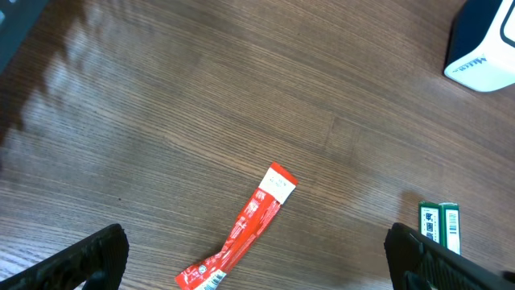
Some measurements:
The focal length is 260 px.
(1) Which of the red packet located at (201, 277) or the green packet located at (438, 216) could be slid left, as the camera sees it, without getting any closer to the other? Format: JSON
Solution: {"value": "the red packet"}
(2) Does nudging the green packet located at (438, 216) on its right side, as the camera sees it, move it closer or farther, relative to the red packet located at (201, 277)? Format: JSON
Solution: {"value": "closer"}
